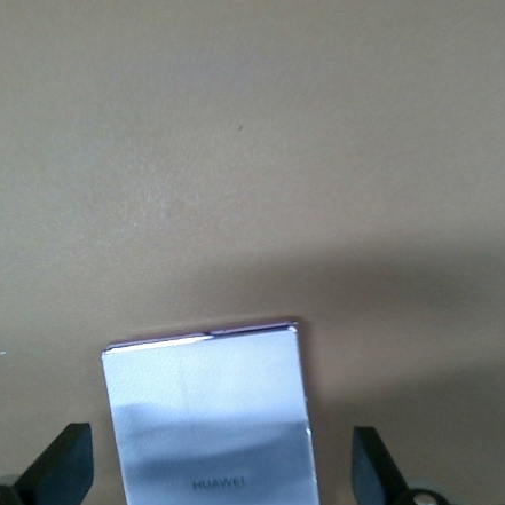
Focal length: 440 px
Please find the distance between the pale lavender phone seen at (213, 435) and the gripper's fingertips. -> 0.6 centimetres
